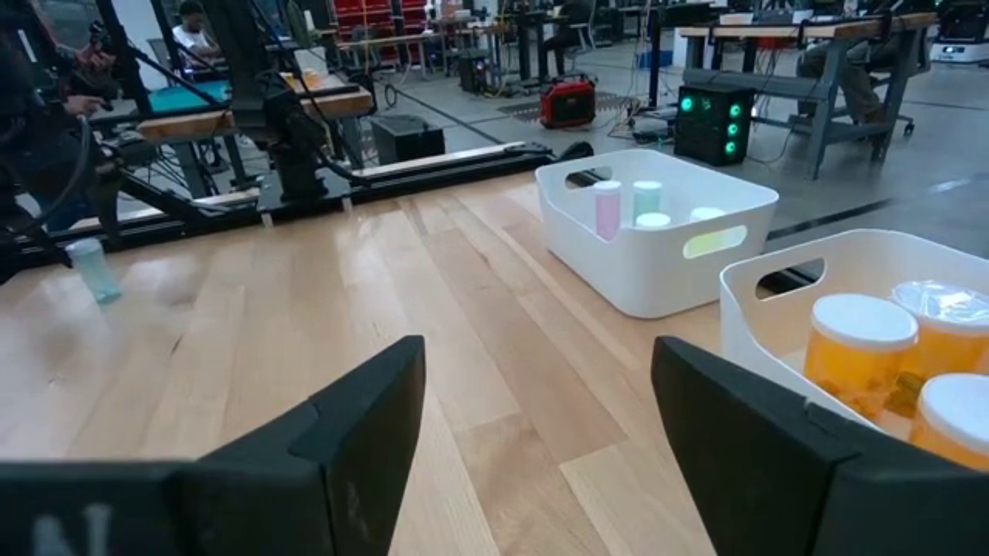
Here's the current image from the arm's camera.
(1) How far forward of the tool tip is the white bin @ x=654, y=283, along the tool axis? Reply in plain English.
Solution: 0.257 metres ahead.
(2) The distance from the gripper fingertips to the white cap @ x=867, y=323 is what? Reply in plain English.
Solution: That's about 0.236 metres.
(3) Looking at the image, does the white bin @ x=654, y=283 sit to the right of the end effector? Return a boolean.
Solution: True
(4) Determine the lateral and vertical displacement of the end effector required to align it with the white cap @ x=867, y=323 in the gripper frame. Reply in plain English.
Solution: Move 0.184 metres right and 0.056 metres down.
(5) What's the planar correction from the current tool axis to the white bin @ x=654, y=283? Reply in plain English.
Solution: It's 0.110 metres right and 0.080 metres down.
